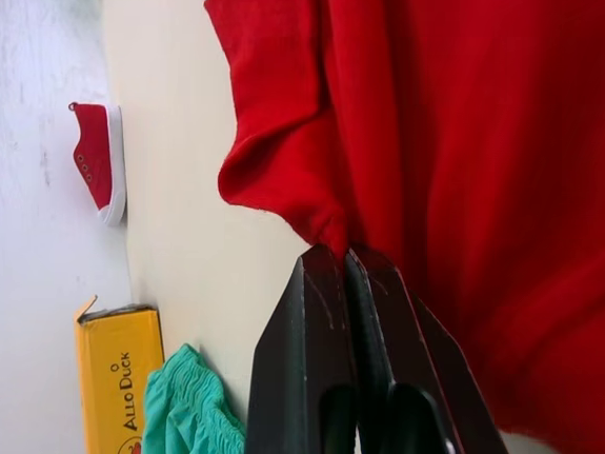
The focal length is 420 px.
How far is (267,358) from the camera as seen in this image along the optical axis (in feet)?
0.21

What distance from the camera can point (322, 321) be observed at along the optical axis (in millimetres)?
65

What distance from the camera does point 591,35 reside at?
6.9 centimetres

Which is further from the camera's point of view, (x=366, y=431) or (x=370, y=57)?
(x=370, y=57)

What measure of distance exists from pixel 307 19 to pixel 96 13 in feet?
2.25

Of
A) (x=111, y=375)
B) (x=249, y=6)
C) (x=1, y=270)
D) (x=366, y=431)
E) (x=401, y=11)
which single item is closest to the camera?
(x=366, y=431)

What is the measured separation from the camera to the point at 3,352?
1.650ft

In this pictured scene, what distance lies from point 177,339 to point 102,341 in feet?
0.24

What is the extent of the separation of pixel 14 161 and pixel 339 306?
2.071 feet

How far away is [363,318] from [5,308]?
0.59m

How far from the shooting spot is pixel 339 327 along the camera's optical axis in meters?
0.07

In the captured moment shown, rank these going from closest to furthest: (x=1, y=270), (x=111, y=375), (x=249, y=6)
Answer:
(x=249, y=6) < (x=111, y=375) < (x=1, y=270)

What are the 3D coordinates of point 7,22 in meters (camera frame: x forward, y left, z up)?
(0.584, 0.430, 0.298)

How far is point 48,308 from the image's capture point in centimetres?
53.2

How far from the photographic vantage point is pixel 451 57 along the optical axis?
8.4 centimetres

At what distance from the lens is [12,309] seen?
1.689 ft

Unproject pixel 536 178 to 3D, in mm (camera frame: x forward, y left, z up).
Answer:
(73, -41, 8)

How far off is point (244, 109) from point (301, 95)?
0.02m

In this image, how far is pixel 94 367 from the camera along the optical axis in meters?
0.37

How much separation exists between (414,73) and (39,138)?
62.3 centimetres

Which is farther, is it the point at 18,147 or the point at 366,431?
the point at 18,147

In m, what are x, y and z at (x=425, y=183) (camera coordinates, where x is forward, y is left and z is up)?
(0.091, -0.027, 0.009)

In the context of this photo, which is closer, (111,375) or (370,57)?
(370,57)
